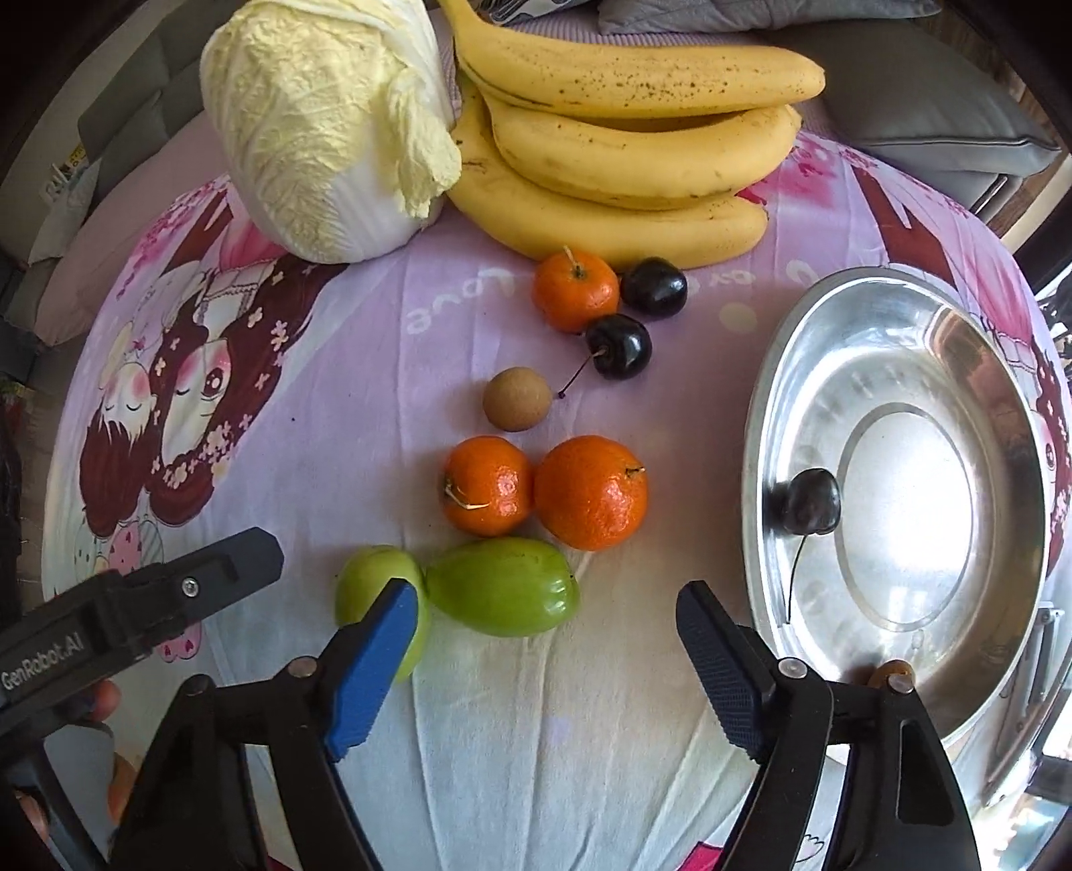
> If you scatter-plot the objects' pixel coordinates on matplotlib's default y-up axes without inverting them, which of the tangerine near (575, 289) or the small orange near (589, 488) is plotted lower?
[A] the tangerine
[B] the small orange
A
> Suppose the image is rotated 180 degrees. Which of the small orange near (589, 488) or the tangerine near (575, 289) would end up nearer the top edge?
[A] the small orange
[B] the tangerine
A
